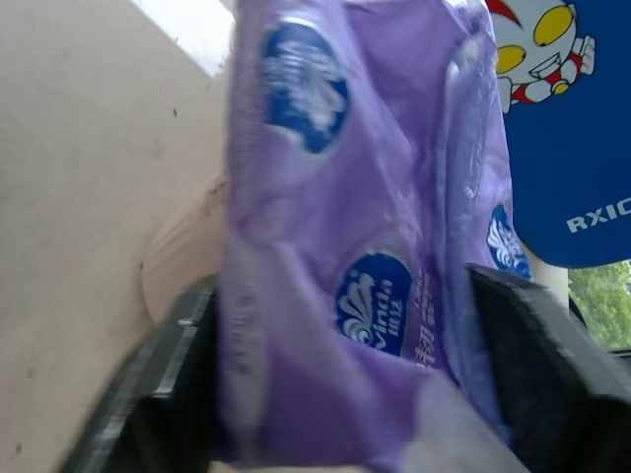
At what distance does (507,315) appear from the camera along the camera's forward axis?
0.078 metres

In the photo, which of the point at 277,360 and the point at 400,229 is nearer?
the point at 277,360

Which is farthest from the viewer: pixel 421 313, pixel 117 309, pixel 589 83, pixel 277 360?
pixel 589 83

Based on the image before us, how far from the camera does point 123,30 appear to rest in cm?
19.5

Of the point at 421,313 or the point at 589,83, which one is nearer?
the point at 421,313

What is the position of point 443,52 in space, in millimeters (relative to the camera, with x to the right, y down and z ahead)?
(37, -51, 108)

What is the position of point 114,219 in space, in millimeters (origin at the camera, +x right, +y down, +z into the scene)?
(-81, -7, 160)

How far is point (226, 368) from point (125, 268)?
0.109 meters

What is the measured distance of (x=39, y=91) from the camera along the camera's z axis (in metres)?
0.160

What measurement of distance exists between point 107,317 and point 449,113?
5.44 inches

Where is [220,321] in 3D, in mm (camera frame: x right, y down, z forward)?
(-17, 16, 72)

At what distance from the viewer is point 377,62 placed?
0.328ft

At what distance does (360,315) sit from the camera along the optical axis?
0.276ft

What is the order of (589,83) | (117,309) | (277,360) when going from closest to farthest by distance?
(277,360) < (117,309) < (589,83)

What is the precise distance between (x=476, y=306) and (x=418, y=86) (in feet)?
0.198

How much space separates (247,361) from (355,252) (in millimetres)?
34

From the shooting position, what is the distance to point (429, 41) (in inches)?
4.19

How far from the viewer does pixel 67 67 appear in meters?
0.171

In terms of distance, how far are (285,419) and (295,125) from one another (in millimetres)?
49

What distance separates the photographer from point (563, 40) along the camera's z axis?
0.253 meters

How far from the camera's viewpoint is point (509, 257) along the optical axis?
0.406 feet

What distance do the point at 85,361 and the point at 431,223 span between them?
0.128 meters

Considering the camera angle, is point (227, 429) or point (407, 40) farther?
point (407, 40)
